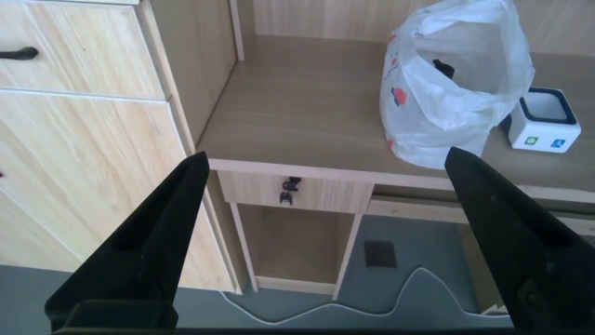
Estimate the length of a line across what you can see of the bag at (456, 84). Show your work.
Real size ≈ 22.8 cm
Edges: (381, 84), (529, 84)
Size in pixels = 529 - 381 = 148 px
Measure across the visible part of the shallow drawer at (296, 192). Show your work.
Real size ≈ 28.4 cm
Edges: (222, 186), (369, 199)
Size in pixels = √((369 - 222)² + (199 - 186)²) = 148 px
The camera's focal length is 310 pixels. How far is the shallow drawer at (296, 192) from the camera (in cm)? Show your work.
Distance = focal length · real size / size in pixels = 310 · 28.4 / 148 = 59.5 cm
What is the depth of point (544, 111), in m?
0.544
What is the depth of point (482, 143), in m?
0.483
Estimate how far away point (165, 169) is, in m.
0.555
